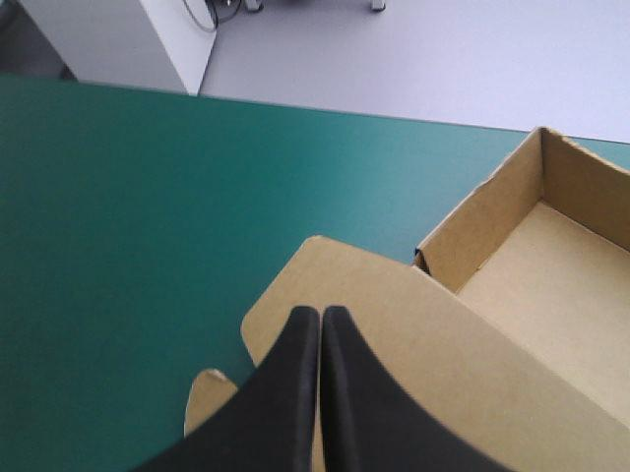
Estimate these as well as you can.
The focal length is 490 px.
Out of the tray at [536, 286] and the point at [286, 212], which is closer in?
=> tray at [536, 286]
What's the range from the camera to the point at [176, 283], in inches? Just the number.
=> 22.2
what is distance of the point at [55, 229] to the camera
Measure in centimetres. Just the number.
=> 63.7
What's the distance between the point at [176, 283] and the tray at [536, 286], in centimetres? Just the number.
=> 39.1
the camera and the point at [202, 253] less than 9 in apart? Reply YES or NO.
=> NO
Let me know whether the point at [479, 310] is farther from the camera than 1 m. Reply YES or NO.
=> NO
